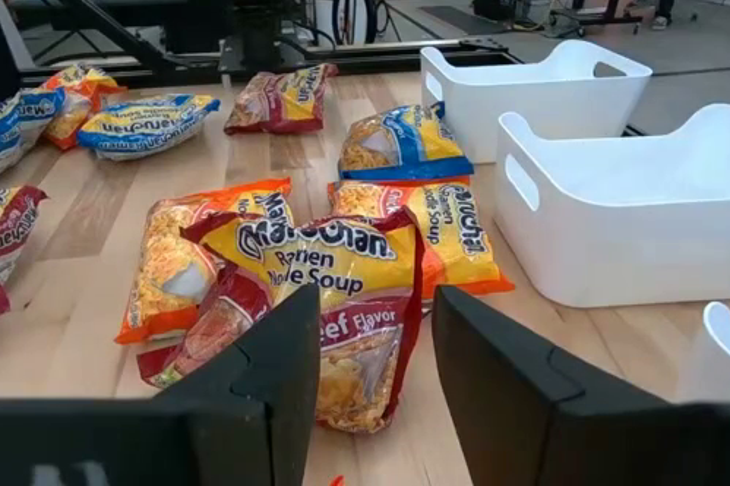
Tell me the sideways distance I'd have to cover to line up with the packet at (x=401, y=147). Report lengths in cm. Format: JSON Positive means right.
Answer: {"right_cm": 4.6}
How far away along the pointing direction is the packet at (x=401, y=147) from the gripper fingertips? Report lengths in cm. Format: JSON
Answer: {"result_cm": 30.5}
